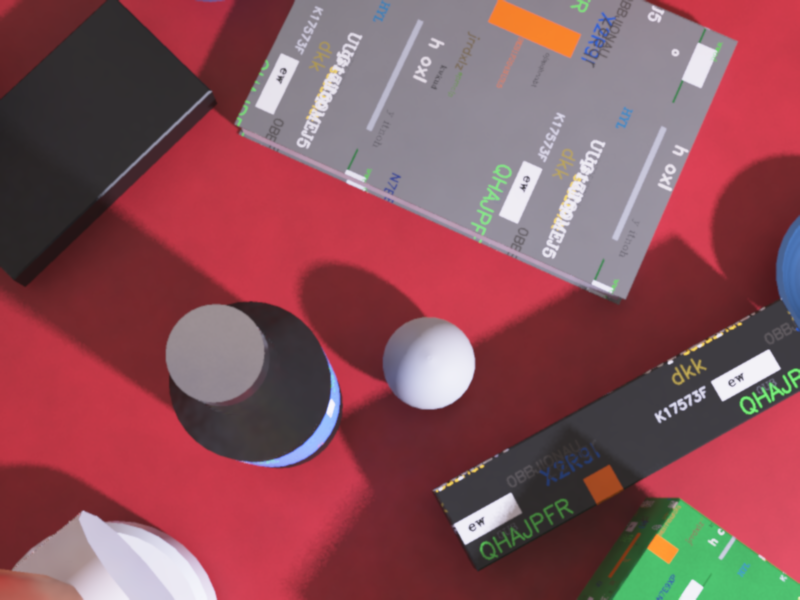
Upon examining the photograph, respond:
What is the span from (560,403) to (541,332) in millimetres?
35

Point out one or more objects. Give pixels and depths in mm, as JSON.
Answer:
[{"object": "book", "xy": [499, 118], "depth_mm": 626}, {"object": "ball", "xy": [428, 363], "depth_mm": 584}]

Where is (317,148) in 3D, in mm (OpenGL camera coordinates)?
(-40, 73, -623)

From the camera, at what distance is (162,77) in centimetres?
62.5

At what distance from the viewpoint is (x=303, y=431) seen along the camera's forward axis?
0.48 m

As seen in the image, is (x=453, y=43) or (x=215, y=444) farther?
(x=453, y=43)

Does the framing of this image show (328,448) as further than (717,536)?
Yes

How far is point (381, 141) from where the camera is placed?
2.048ft

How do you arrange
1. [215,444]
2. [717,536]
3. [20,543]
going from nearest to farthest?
[215,444], [717,536], [20,543]

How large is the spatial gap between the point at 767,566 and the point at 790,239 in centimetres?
16.1

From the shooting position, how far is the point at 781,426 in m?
0.62

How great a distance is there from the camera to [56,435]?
621mm

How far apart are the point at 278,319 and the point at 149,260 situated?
180mm

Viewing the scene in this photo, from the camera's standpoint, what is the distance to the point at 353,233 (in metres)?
0.64

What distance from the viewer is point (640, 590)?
1.770 feet

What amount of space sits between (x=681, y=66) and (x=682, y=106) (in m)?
0.02

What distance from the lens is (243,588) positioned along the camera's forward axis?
0.61 metres

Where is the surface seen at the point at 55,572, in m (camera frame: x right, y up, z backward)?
(-0.128, -0.101, -0.484)
